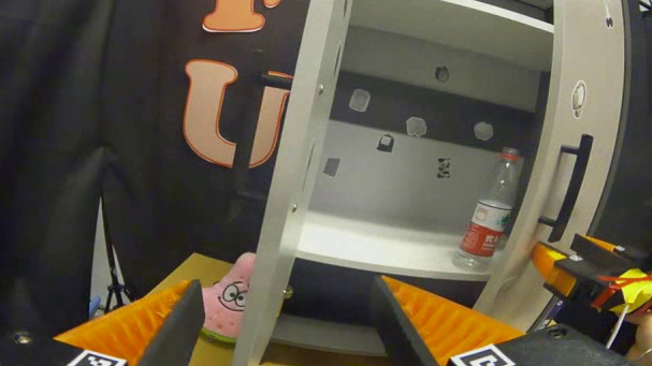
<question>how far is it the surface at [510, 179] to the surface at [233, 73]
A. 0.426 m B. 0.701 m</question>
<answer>B.</answer>
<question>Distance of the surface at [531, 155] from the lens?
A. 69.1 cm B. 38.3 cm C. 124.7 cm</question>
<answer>A.</answer>
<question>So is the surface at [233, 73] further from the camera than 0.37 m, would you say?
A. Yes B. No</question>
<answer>A.</answer>
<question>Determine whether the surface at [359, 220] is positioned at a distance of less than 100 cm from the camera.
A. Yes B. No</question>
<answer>A.</answer>
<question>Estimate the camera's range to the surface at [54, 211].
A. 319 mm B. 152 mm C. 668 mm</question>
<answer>C.</answer>
